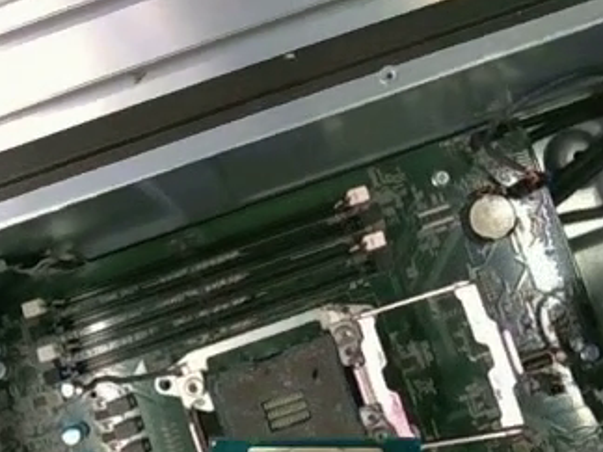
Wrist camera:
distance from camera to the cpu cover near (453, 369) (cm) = 32.6
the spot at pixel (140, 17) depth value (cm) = 36.7
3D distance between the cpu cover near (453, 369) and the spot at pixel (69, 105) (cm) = 22.2
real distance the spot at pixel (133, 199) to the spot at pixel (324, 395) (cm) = 12.4
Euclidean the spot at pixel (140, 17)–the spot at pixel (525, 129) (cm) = 19.3
